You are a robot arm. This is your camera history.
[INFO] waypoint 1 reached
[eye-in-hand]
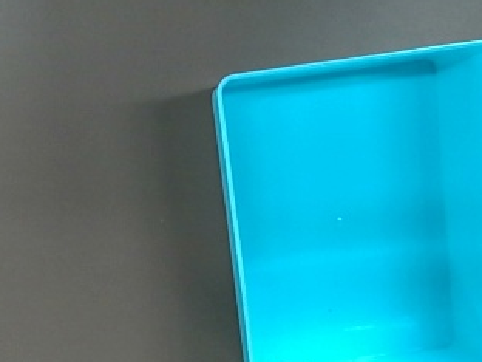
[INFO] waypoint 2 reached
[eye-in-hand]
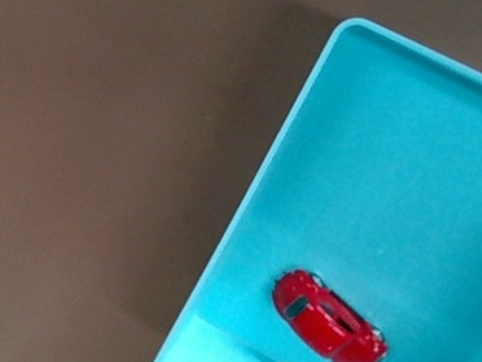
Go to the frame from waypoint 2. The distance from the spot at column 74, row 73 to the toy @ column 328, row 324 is 30 cm.
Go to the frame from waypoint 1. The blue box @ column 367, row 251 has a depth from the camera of 62 cm.
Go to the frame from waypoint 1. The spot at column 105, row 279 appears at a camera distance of 58 cm.
